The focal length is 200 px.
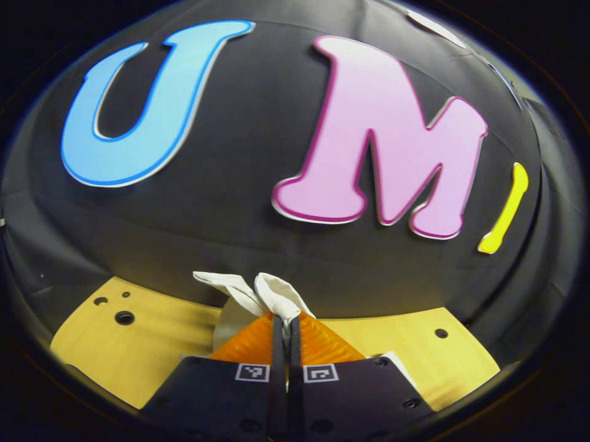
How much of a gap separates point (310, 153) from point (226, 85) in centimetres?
15.2

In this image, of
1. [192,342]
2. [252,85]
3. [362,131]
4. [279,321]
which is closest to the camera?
[279,321]

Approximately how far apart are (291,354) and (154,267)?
342mm

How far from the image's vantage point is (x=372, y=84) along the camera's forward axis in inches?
7.50

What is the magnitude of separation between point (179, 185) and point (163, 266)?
0.609 feet

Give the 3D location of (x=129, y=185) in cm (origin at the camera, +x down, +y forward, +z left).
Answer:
(-5.8, 19.6, 22.7)

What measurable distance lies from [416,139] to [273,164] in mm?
221

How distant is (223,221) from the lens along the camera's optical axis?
25.7 centimetres

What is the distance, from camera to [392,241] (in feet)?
1.056

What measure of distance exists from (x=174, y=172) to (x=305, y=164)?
0.172 m

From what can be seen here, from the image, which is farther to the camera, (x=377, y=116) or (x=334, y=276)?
(x=334, y=276)

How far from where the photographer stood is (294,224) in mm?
278

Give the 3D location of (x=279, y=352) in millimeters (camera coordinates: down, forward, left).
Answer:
(76, 79, 7)

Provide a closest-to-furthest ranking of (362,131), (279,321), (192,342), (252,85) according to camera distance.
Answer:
1. (279,321)
2. (252,85)
3. (362,131)
4. (192,342)

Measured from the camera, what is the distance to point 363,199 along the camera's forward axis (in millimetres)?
270

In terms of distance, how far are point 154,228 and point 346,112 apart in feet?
1.081

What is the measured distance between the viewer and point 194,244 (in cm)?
26.5

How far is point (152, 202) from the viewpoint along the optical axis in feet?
0.719

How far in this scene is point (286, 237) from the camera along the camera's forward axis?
0.286 m

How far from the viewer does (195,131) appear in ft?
0.651

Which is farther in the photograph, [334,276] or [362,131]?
[334,276]

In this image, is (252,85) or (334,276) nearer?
(252,85)

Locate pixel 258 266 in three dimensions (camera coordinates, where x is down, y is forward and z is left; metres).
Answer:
(0.083, 0.303, 0.058)
